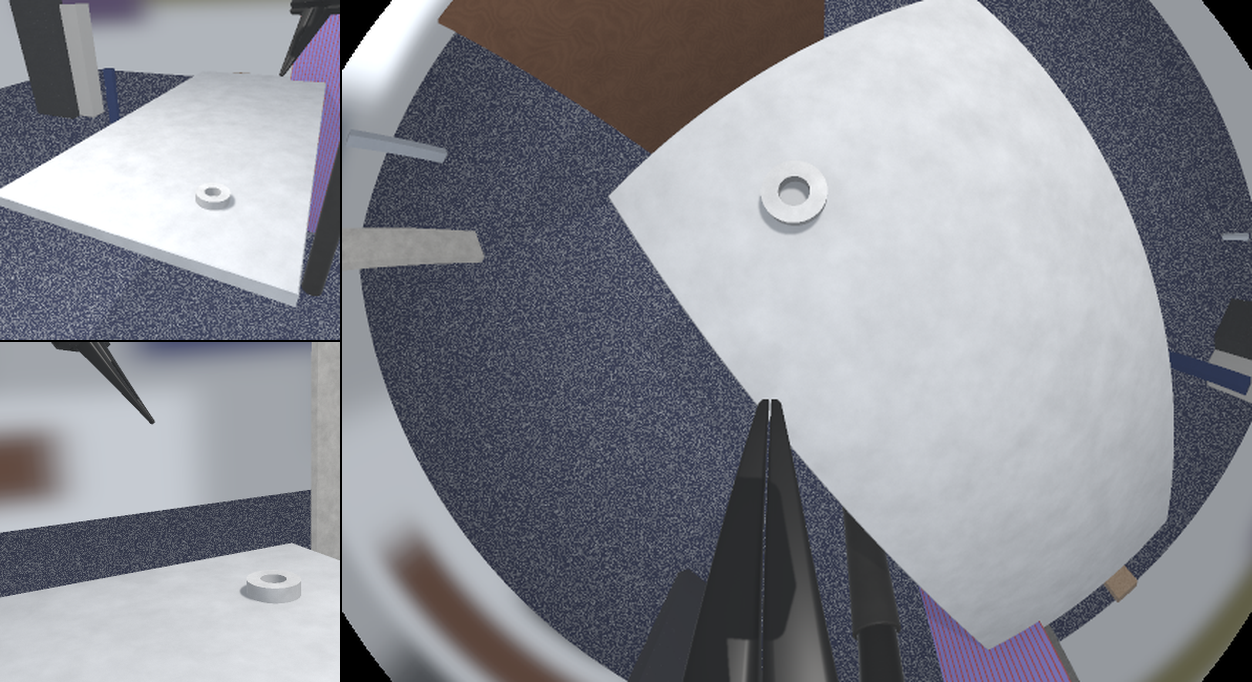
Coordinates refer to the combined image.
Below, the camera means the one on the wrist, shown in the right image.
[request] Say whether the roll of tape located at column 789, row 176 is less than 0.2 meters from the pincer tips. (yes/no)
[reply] no
